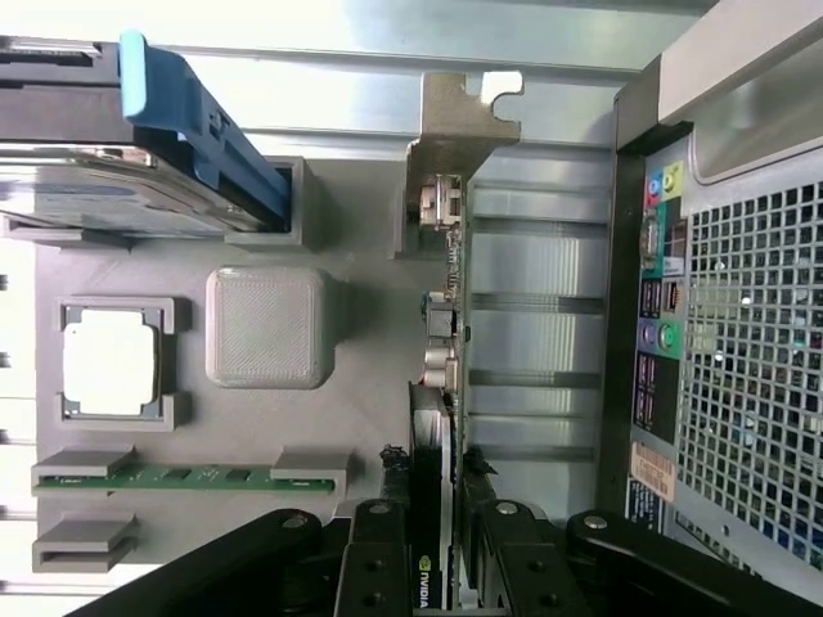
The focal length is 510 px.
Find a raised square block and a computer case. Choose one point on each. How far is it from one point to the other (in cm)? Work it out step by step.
Raised square block: at (270, 329), depth ≈ 11.6 cm
Computer case: at (746, 333), depth ≈ 17.4 cm
Gap across the image ≈ 14.8 cm
Depth gap = 17.4 - 11.6 = 5.8 cm
Straight-line distance = sqrt(gap across the image^2 + depth gap^2) = sqrt(14.8^2 + 5.8^2) = 15.9 cm
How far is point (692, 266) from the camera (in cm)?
20.6
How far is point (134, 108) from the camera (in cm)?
9.5
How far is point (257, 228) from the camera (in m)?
0.207
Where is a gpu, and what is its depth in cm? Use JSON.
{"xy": [444, 329], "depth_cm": 15.4}
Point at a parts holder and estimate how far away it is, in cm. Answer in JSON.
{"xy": [365, 373], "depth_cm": 25.8}
